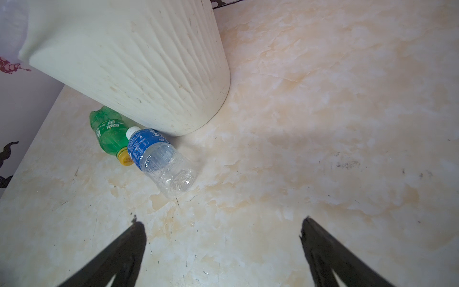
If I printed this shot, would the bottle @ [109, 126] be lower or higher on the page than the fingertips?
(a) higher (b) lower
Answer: a
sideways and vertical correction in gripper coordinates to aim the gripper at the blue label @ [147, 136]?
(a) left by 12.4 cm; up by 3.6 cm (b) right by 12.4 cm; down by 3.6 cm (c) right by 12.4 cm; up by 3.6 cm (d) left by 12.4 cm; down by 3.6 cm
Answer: d
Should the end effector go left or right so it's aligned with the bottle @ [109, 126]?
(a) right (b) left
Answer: b
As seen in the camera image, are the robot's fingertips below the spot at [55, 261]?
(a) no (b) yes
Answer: a
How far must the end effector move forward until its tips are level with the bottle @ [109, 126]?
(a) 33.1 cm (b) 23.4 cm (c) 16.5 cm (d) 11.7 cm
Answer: b
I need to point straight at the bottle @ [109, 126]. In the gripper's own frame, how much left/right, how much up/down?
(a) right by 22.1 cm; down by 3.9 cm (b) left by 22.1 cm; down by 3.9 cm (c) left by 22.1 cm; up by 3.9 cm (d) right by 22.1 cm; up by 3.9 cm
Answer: b
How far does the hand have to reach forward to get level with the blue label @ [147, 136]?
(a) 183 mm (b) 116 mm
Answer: a
